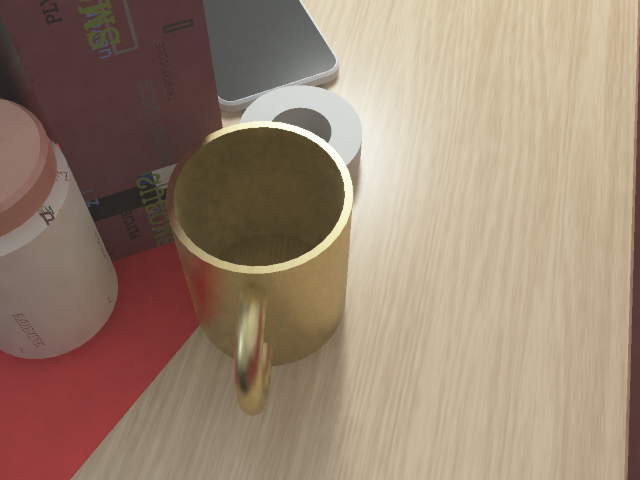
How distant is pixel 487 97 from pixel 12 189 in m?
0.27

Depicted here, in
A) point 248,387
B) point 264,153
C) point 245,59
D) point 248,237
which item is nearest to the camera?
point 248,387

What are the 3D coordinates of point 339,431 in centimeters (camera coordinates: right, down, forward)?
(0.8, 8.1, 32.2)

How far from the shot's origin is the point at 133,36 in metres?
0.26

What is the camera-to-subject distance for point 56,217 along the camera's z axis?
0.27m

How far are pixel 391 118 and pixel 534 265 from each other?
4.44 inches

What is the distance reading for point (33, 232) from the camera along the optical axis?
0.878 ft

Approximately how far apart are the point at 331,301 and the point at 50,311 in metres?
0.11

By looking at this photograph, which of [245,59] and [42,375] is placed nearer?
[42,375]

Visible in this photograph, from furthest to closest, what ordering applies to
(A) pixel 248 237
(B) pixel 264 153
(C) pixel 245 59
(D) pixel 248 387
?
(C) pixel 245 59 → (A) pixel 248 237 → (B) pixel 264 153 → (D) pixel 248 387

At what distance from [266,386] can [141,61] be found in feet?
0.44

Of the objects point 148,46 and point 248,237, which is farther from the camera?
point 248,237

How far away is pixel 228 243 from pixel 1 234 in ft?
0.40

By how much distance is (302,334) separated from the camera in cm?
31.7

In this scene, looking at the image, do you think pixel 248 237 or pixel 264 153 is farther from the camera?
pixel 248 237

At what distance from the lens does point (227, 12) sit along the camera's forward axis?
1.467 ft

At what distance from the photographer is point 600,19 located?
45.7 centimetres

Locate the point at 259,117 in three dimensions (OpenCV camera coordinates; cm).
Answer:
(-3.1, -6.3, 38.9)

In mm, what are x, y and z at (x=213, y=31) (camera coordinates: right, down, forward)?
(-62, -120, 439)

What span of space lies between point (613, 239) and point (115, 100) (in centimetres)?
24.4

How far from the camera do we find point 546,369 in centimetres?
33.7

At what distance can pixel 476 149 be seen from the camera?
40.4cm

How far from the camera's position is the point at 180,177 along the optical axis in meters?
0.29
